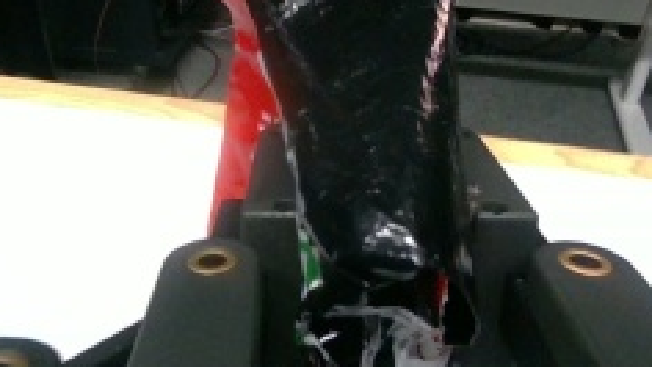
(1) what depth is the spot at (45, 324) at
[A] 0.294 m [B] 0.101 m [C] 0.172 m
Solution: A
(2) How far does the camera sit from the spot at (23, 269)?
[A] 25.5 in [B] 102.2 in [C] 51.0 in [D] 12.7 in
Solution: D
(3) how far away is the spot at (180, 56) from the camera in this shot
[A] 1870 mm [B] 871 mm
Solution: A
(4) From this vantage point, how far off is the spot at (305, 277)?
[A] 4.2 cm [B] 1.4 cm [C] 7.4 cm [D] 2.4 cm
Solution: C
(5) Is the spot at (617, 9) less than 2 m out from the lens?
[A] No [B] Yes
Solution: B
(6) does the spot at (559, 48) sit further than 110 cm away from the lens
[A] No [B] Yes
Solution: B
